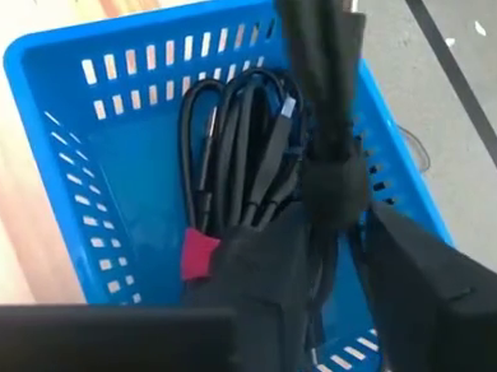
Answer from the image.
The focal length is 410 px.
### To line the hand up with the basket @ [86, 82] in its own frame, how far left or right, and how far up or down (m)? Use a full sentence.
The sideways and vertical offset from the gripper's axis to the basket @ [86, 82] is 0.083 m to the left and 0.027 m up.

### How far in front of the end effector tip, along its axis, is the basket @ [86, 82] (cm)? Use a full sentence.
The approach-axis offset between the TCP and the basket @ [86, 82] is 4.3 cm.

